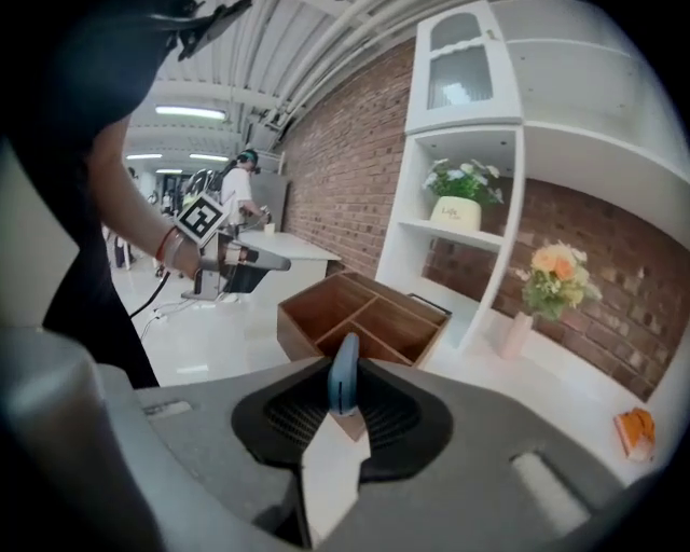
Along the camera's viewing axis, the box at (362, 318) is 21.7 cm out.
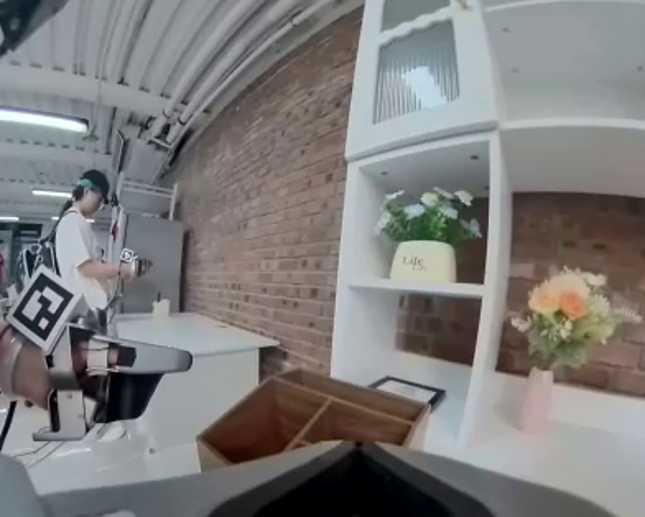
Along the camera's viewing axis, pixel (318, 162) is 109.7 cm out.
